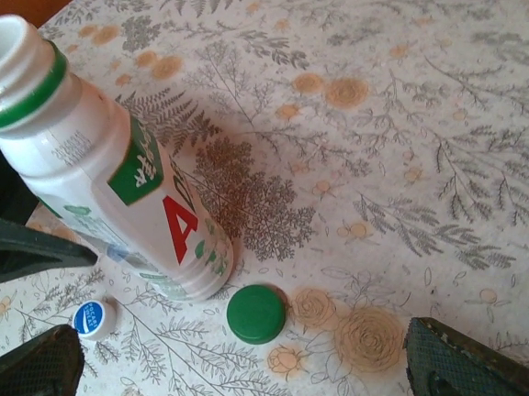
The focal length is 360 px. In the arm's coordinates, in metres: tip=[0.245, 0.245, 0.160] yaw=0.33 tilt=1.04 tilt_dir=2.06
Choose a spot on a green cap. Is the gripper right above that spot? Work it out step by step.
Green cap: pixel (256, 312)
Going straight down, the gripper lands at: (306, 394)
Gap right in the picture ≈ -0.028 m
Gap up in the picture ≈ 0.052 m
Picture right, in the arm's axes = (cos(yaw), sin(yaw)) = (cos(0.33), sin(0.33)) = (0.946, 0.324)
Picture up, in the arm's axes = (-sin(yaw), cos(yaw)) = (-0.324, 0.946)
Move = gap right × picture right + gap up × picture up = -0.028 × (0.946, 0.324) + 0.052 × (-0.324, 0.946) = (-0.043, 0.040) m
Goal = tip + move = (0.245, 0.245) + (-0.043, 0.040) = (0.202, 0.285) m
Length of the move = √((-0.043)² + 0.040²) = 0.059 m
Lined up (within 0.02 m)? 0.059 ≥ 0.02, so no
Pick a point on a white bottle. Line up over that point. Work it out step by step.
White bottle: pixel (95, 166)
Going straight down, the gripper lands at: (306, 394)
Gap right in the picture ≈ -0.059 m
Gap up in the picture ≈ 0.070 m
Picture right, in the arm's axes = (cos(yaw), sin(yaw)) = (cos(0.33), sin(0.33)) = (0.946, 0.324)
Picture up, in the arm's axes = (-sin(yaw), cos(yaw)) = (-0.324, 0.946)
Move = gap right × picture right + gap up × picture up = -0.059 × (0.946, 0.324) + 0.070 × (-0.324, 0.946) = (-0.078, 0.047) m
Goal = tip + move = (0.245, 0.245) + (-0.078, 0.047) = (0.167, 0.292) m
Length of the move = √((-0.078)² + 0.047²) = 0.091 m
Lined up to begin with (within 0.02 m)? 0.091 ≥ 0.02, so no
